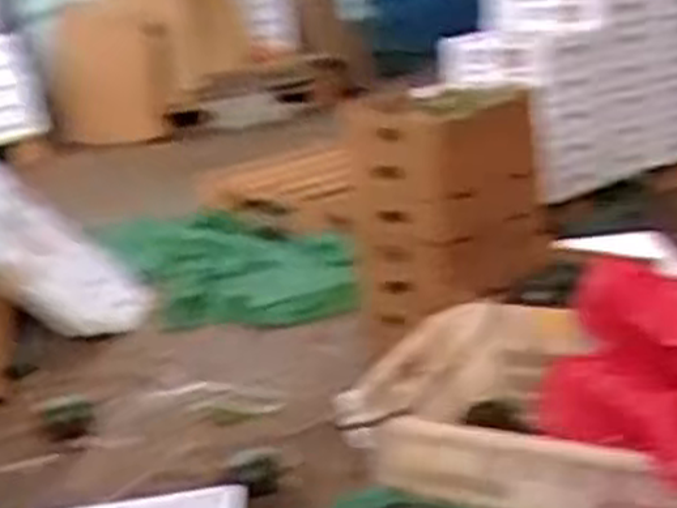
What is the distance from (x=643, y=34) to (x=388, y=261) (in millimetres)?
1079

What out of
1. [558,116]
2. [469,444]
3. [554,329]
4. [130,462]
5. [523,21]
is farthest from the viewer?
[523,21]

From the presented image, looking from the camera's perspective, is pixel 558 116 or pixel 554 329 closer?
pixel 554 329

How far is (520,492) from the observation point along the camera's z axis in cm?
121.6

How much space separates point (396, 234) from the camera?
1.88m

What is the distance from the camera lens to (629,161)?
2.63 meters

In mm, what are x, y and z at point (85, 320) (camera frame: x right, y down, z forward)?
(-584, 155, 2424)

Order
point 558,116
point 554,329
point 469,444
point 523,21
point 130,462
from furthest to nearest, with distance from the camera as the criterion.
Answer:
point 523,21 → point 558,116 → point 130,462 → point 554,329 → point 469,444

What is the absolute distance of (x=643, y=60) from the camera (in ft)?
8.45

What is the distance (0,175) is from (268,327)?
849 mm

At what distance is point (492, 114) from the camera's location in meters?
1.94

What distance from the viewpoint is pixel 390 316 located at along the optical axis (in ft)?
6.36

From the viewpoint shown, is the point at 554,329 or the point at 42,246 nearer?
the point at 554,329

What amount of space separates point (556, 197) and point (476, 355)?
3.275ft

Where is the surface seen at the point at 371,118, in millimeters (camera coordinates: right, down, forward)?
(62, -248, 1895)

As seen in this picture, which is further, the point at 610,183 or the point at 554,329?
the point at 610,183

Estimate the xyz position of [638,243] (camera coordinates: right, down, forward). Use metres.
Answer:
(0.589, -0.021, 1.990)

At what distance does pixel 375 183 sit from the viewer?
1.98 meters

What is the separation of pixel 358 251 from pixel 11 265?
0.79 m

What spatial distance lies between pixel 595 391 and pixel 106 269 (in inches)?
68.52

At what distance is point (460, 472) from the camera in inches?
49.00

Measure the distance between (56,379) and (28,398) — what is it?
0.455ft

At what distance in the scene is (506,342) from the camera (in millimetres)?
1527
